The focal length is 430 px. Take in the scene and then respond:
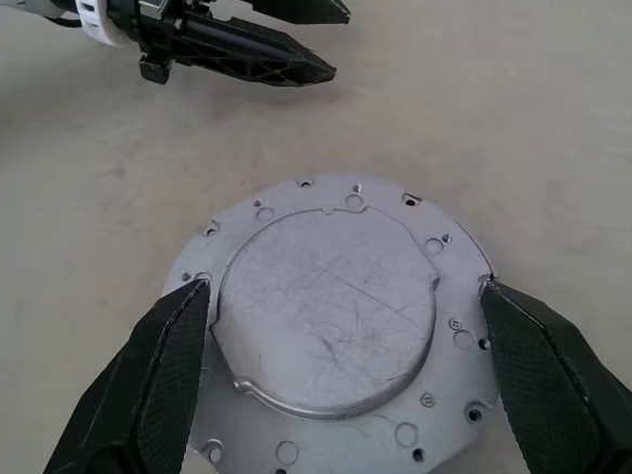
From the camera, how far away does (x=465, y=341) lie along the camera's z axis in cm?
10.0

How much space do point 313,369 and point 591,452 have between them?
52 millimetres

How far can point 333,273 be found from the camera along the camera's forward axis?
109mm

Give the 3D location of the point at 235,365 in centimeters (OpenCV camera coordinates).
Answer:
(-1.9, 3.0, 9.8)

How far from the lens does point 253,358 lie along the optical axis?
0.10m

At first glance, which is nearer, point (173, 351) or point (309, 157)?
point (173, 351)

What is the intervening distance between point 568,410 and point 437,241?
5.4cm

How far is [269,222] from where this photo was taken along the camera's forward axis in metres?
0.12

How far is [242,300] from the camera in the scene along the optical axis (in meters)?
0.11

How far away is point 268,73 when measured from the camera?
0.609 ft

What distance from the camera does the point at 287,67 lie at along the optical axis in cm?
18.2

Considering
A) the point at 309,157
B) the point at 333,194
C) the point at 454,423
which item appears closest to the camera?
the point at 454,423

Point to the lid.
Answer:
(324, 309)

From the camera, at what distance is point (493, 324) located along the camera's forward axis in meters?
0.10

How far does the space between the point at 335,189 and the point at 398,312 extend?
4.2cm

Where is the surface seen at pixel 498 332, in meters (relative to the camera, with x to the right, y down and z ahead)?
(0.039, 0.020, 0.093)

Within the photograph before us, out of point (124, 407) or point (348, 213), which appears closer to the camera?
point (124, 407)

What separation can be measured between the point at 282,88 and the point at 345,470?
7.06 inches

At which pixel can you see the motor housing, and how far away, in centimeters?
[338, 336], 10.0 centimeters
